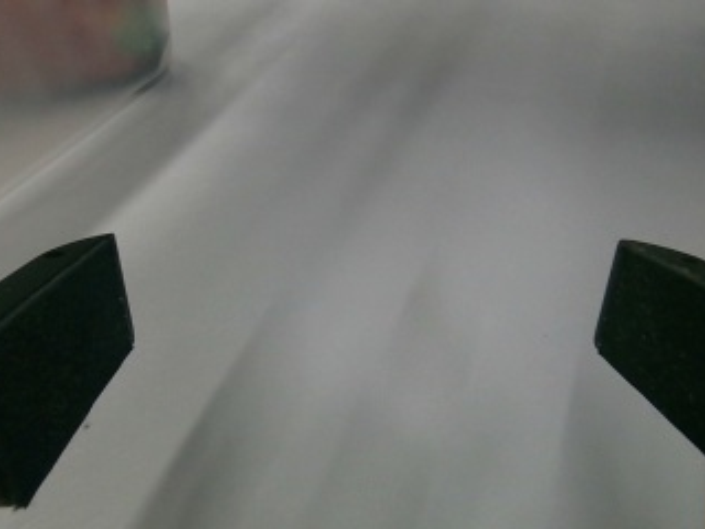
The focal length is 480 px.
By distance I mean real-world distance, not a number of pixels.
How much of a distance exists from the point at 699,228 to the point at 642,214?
0.020 m

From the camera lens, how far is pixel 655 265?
0.079m

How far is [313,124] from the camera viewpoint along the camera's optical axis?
0.651ft

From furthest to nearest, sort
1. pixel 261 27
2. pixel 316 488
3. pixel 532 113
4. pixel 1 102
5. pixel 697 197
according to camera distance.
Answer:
pixel 261 27
pixel 532 113
pixel 697 197
pixel 1 102
pixel 316 488

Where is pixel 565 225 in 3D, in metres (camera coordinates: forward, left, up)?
(0.176, -0.077, 0.014)

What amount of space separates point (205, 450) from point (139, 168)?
109mm

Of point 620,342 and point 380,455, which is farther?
point 380,455

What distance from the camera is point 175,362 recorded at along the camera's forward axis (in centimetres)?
13.4

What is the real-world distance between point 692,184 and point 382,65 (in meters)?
0.139

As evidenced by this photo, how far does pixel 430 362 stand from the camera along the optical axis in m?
0.141

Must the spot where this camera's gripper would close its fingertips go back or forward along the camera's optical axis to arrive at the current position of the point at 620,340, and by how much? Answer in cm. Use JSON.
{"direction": "back", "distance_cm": 2.4}

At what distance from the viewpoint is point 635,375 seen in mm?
85

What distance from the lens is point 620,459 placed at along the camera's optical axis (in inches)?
5.05

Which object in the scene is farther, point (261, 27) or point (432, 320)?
point (261, 27)

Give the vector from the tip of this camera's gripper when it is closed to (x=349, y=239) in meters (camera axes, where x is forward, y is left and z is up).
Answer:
(0.053, 0.006, 0.011)

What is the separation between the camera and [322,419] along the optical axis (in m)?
0.128

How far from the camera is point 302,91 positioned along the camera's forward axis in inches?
8.30

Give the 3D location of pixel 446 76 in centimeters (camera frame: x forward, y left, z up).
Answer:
(22.6, -4.4, 8.8)

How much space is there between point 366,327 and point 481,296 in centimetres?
3.9

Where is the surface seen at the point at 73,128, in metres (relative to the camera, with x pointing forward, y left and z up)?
(0.173, 0.104, 0.051)

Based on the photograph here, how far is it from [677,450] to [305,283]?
113 millimetres

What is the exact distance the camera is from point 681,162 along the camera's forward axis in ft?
0.655

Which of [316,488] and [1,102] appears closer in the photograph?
[316,488]

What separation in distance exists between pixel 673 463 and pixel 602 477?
20mm

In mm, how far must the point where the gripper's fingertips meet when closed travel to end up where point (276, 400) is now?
47

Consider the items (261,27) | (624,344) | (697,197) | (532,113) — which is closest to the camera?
(624,344)

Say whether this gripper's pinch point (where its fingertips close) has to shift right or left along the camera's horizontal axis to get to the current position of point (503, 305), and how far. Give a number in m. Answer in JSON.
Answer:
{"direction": "right", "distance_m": 0.043}
